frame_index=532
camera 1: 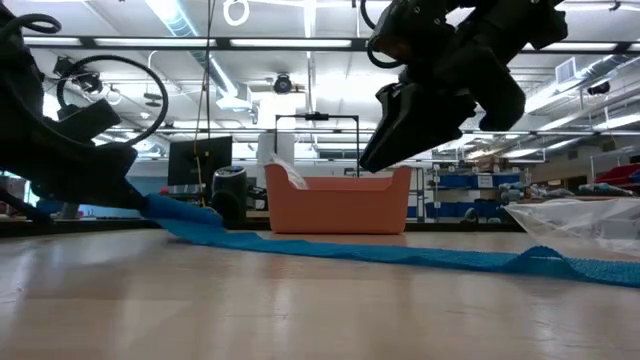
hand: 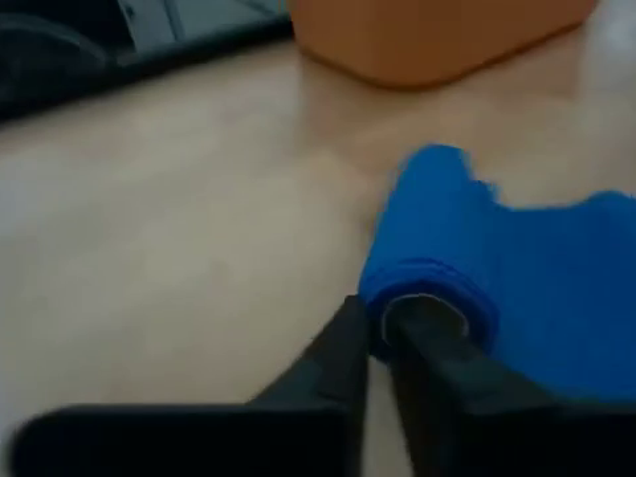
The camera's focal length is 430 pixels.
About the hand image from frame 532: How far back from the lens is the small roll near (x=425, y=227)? Roughly 116 mm.
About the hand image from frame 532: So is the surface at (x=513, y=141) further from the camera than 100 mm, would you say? Yes.
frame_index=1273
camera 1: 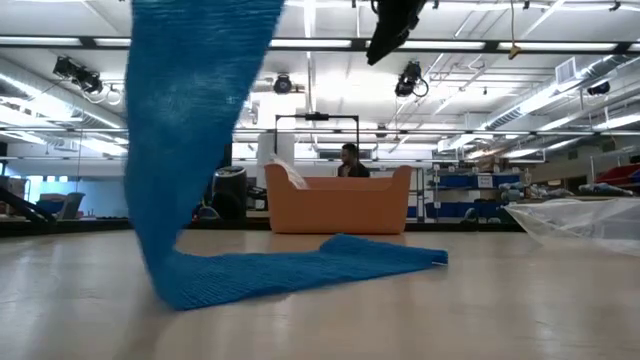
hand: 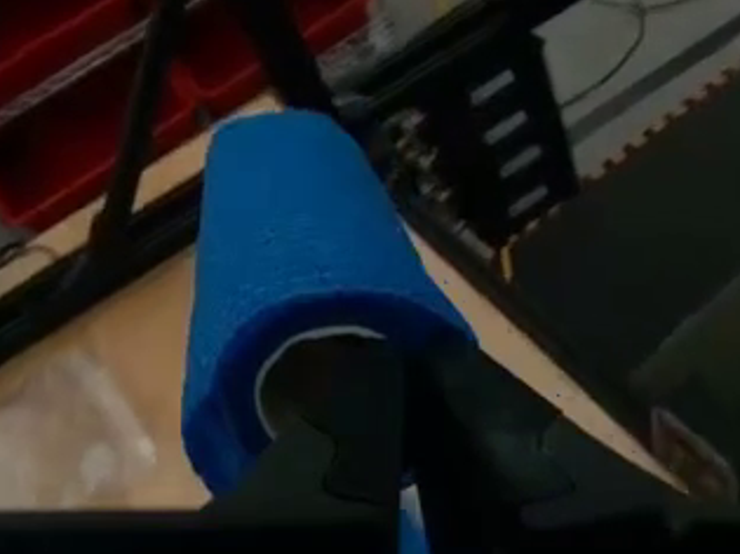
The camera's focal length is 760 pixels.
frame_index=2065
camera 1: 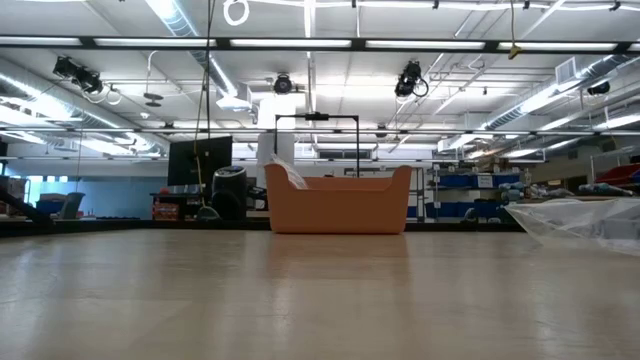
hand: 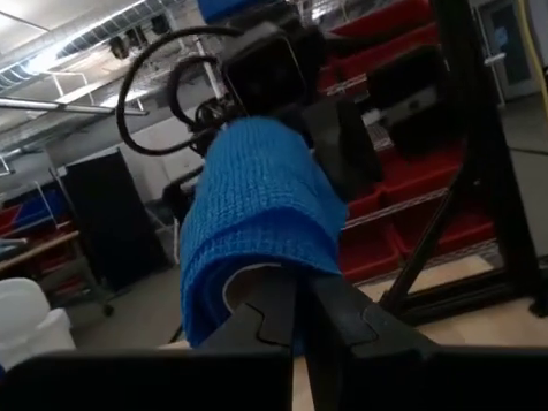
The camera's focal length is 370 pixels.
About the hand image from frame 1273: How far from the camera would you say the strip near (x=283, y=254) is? Roughly 107 mm.
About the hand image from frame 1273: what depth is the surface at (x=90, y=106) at Roughly 1890 mm.
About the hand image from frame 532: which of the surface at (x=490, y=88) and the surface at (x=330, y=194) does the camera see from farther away The surface at (x=490, y=88).
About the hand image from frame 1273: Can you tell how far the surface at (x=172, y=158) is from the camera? Roughly 754 mm.
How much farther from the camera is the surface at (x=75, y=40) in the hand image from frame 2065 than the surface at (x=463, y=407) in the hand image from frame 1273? 3468 mm.
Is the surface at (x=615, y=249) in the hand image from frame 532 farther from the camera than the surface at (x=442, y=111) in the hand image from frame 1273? No.
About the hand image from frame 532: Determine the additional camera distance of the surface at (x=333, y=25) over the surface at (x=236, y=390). Roughly 134 mm.
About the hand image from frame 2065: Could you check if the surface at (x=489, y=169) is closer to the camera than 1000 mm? Yes.
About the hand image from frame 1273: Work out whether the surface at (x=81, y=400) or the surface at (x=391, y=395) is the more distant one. The surface at (x=81, y=400).
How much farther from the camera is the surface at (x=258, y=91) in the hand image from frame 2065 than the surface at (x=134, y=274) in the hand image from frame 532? 54 mm.
